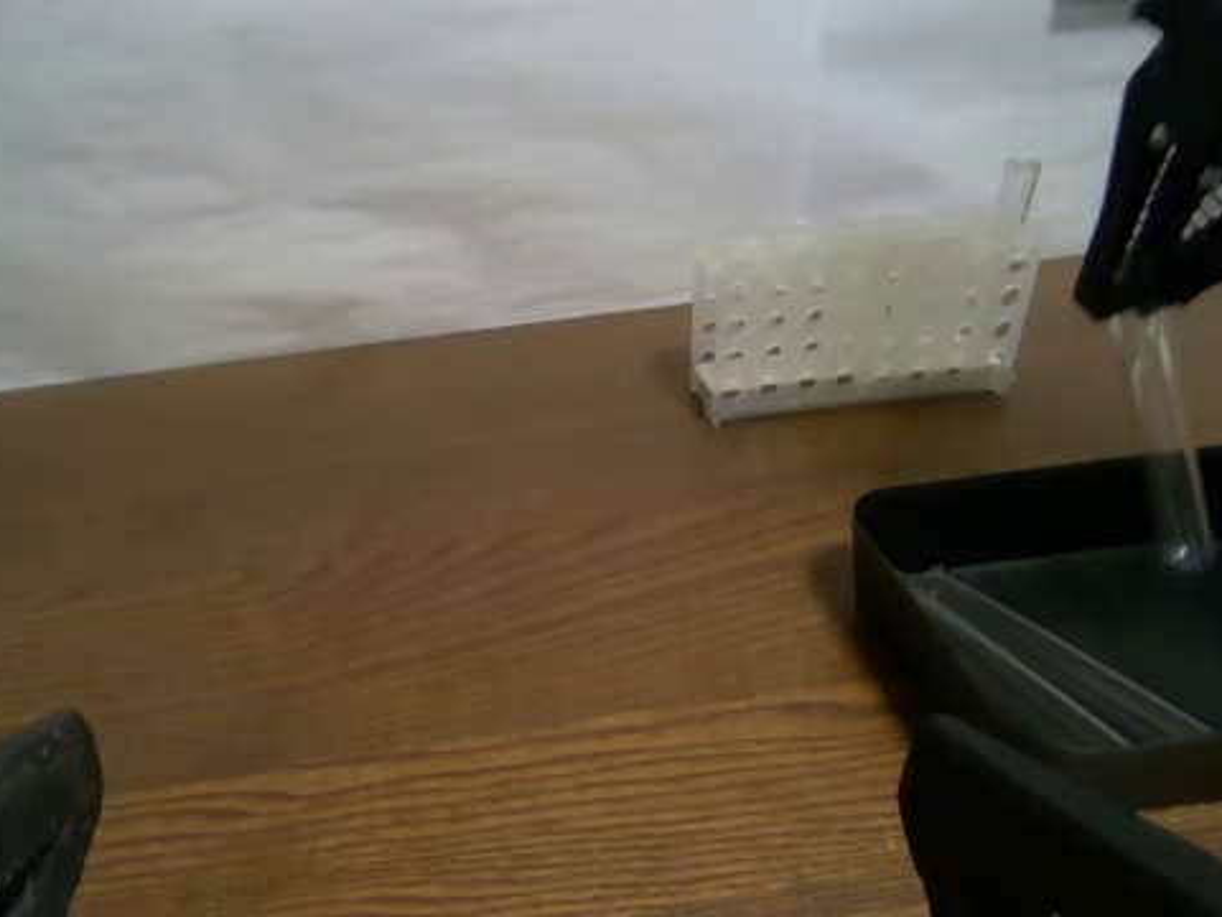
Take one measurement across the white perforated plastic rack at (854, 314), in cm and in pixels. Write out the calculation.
Real size ≈ 18.5 cm
Edge pixels: (692, 310), (1034, 273)
Size in the image = √((1034 − 692)² + (310 − 273)²) = 344 px
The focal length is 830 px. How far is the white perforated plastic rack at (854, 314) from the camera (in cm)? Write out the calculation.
Distance = focal length × real size / size in the image = 830 × 18.5 / 344 = 44.6 cm
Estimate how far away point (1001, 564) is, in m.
0.350
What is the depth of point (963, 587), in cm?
34.0
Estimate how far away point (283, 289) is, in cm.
60.7
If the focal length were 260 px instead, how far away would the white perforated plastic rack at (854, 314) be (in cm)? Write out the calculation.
Distance = focal length × real size / size in the image = 260 × 18.5 / 344 = 14.0 cm
